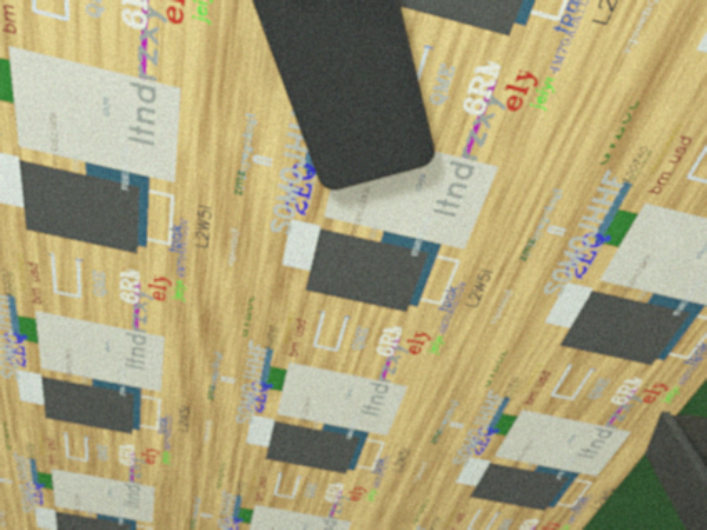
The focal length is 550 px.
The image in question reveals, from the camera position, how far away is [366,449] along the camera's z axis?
45.6 cm

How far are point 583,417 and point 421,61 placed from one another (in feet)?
0.988

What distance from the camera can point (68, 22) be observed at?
0.929ft

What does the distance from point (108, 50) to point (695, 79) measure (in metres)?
0.309

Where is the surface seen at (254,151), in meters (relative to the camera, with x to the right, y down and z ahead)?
(-0.057, -0.066, 0.317)

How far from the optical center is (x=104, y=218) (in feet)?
1.135

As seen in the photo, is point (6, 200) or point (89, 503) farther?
point (89, 503)

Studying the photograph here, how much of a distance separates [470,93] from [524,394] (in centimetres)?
23.5

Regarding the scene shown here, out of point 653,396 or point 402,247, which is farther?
point 653,396

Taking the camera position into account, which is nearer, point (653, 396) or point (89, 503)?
point (653, 396)

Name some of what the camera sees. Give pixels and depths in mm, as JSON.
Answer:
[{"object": "phone", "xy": [350, 86], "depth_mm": 287}]

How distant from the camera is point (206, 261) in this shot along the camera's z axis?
0.360 meters

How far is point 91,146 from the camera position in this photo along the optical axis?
0.320m

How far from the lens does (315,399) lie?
42.7 centimetres

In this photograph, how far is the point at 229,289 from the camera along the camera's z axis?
372 mm

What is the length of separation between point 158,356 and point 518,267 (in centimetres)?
26.7

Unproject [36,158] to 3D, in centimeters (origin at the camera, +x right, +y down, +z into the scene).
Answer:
(-18.8, -6.4, 32.5)

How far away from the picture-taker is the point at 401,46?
0.275 meters
